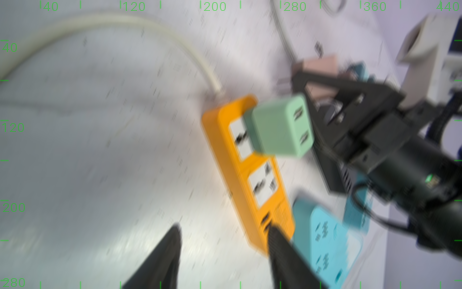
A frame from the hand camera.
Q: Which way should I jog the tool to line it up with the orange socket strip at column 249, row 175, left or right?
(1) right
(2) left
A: (1)
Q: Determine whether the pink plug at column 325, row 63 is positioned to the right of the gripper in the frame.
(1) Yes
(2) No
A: (1)
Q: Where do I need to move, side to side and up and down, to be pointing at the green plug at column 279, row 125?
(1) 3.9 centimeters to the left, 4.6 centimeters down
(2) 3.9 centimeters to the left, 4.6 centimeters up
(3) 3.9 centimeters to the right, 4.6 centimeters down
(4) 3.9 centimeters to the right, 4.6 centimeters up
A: (4)
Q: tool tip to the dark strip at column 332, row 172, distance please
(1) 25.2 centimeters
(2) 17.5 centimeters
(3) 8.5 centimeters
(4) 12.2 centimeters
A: (1)
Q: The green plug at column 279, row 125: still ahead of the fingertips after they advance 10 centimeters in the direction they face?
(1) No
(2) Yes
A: (1)
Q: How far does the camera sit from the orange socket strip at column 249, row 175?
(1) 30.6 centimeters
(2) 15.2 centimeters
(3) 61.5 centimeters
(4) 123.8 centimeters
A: (2)
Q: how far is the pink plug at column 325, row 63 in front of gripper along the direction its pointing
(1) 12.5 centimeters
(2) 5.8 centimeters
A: (1)
